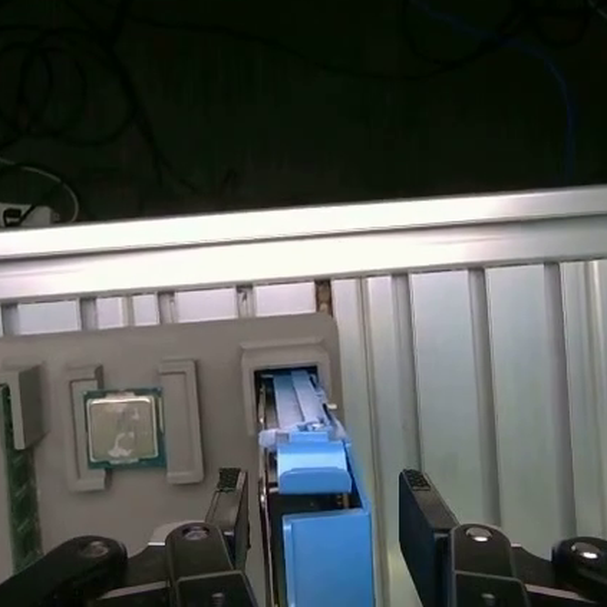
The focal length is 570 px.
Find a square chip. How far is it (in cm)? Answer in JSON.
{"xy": [122, 426], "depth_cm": 26.8}
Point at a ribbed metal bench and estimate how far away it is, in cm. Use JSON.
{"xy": [521, 353], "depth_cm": 29.3}
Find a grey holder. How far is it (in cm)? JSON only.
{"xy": [208, 353], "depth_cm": 28.1}
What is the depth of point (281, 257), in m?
0.290
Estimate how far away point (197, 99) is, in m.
1.112
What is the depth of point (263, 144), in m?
1.115
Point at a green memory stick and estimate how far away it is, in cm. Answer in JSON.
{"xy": [13, 472], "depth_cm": 25.8}
